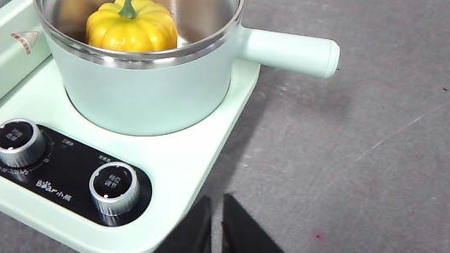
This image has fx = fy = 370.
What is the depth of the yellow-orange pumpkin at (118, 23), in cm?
32.0
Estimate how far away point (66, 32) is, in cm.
31.3
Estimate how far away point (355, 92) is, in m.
0.440
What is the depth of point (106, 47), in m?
0.314
